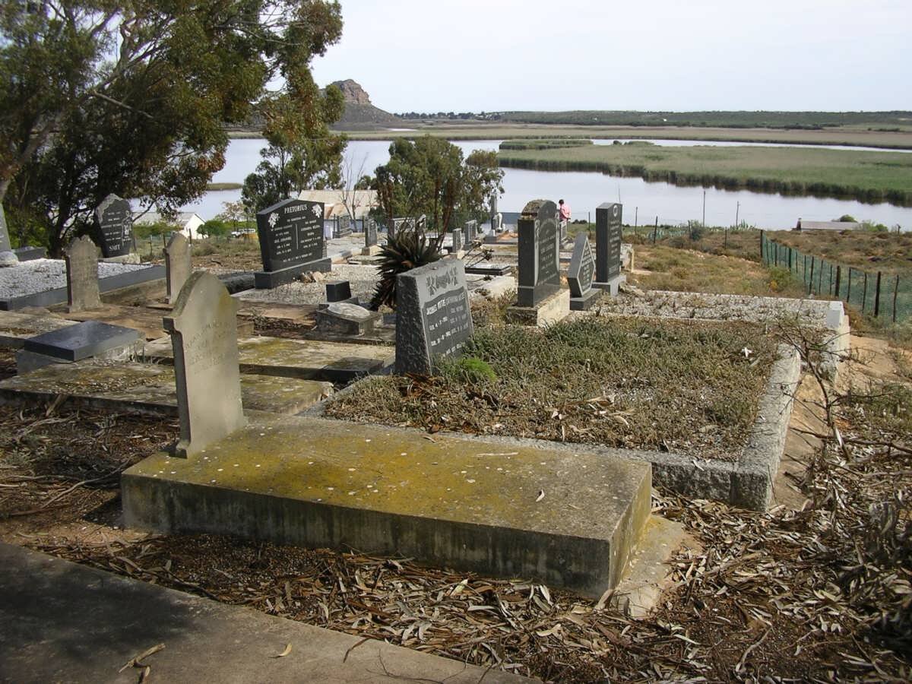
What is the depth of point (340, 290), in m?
9.988
